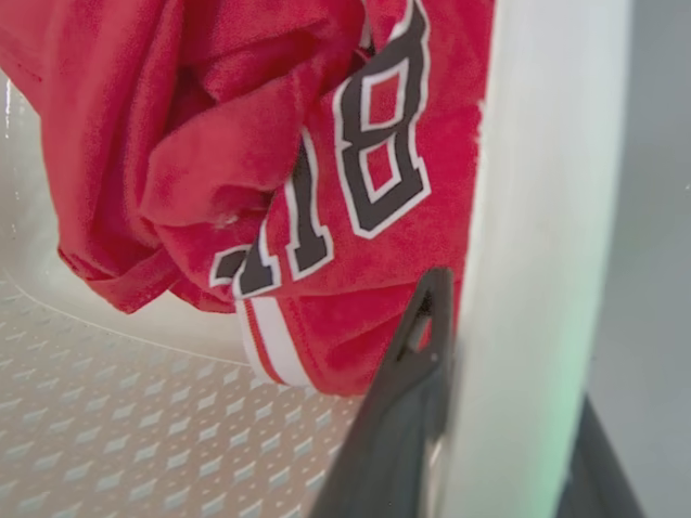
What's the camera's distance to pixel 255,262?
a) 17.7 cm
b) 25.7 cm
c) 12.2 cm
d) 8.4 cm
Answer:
a
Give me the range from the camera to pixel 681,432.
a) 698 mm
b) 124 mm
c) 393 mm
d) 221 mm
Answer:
d
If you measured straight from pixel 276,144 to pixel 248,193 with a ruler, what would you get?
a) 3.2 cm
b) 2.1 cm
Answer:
b
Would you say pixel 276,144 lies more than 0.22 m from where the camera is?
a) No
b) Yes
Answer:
a
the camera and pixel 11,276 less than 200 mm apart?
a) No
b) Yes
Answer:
a
